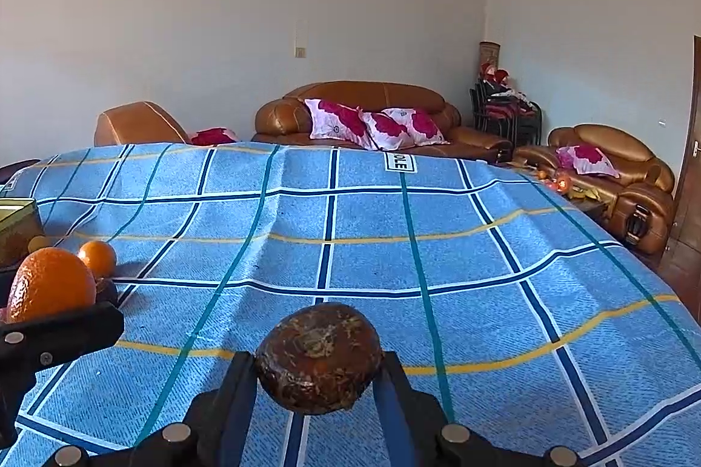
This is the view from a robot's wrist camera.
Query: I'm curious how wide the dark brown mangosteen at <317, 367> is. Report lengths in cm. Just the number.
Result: 3.8
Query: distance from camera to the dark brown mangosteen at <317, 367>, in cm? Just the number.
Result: 10.4
